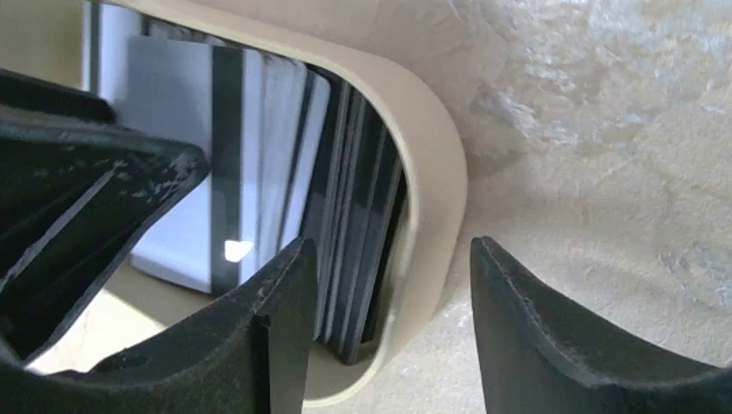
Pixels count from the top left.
Question: quick check: the spot at pixel (676, 324) or the spot at pixel (271, 354) closer to cam?
Answer: spot at pixel (271, 354)

Question: Looking at this photo, what's the depth of the spot at pixel (123, 172)? Measure in millimetres. Digits only.
Answer: 166

Question: Distance of the spot at pixel (161, 256) relative to the spot at pixel (271, 354)? Measure in millimetres. Digits only.
Answer: 133

Question: How far into the scene is the spot at pixel (94, 6), counting from the camera? Measure in millimetres. Digits only.
Answer: 211

Question: distance the spot at pixel (676, 324) and the spot at pixel (716, 90)
Measure in millimetres. Digits only.
Answer: 63

Question: At what distance from the camera does the spot at pixel (716, 90) appear? Measure in millimetres. Digits only.
Answer: 140

Question: I need the depth offset of the spot at pixel (161, 256) relative to the spot at pixel (690, 211), please. Measure in millimetres. Digits only.
Answer: 65

